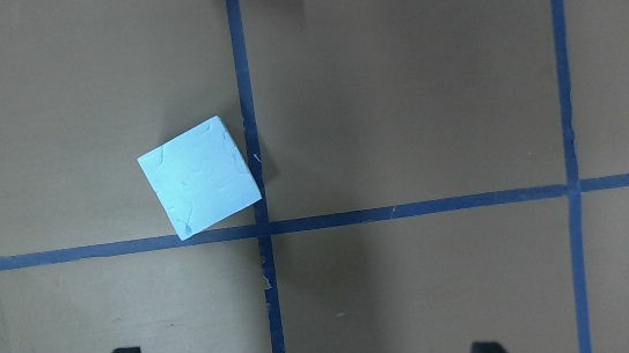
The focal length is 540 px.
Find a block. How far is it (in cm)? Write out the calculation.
Location: (200, 178)
Opposite edges: (178, 137), (222, 218)
Span in the image = √((222 − 178)² + (218 − 137)²) = 92 px
Real span ≈ 6.0 cm
Distance from the camera = focal length × real span ÷ span in the image = 540 × 6.0 ÷ 92 = 35.2 cm
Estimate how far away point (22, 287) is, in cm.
40.8
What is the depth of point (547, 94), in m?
0.406
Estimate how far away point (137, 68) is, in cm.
39.8
